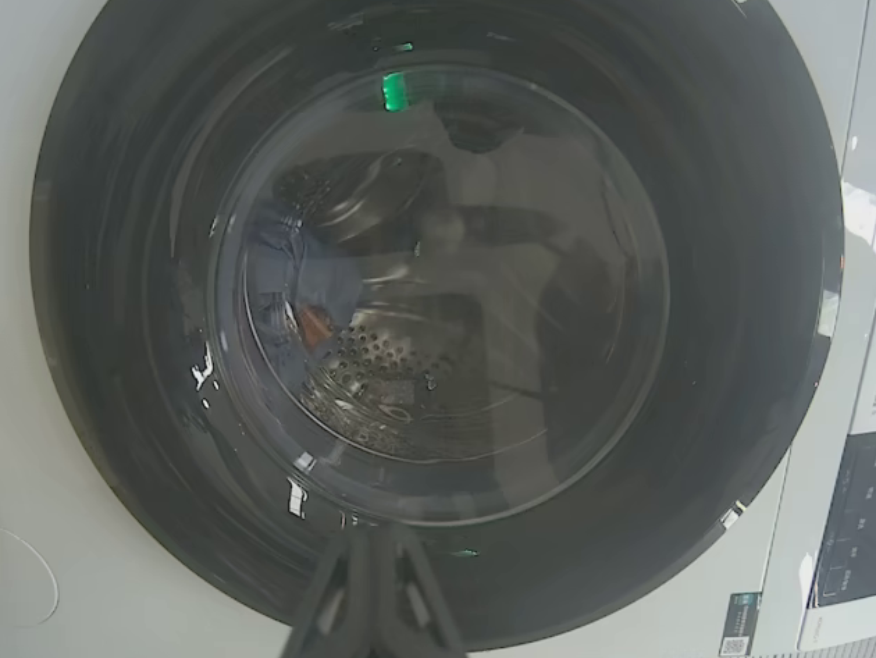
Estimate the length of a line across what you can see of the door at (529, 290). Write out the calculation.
Real size ≈ 43.1 cm
Endpoints: (35, 290), (836, 290)
Size in the image = 836 − 35 = 801 px
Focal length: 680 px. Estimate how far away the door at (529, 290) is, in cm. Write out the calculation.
Depth = focal length × real size / size in the image = 680 × 43.1 / 801 = 36.6 cm
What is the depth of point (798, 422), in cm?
37.9
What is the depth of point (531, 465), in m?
0.46
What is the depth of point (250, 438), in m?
0.45
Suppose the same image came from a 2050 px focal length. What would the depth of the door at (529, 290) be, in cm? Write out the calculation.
Depth = focal length × real size / size in the image = 2050 × 43.1 / 801 = 110.3 cm
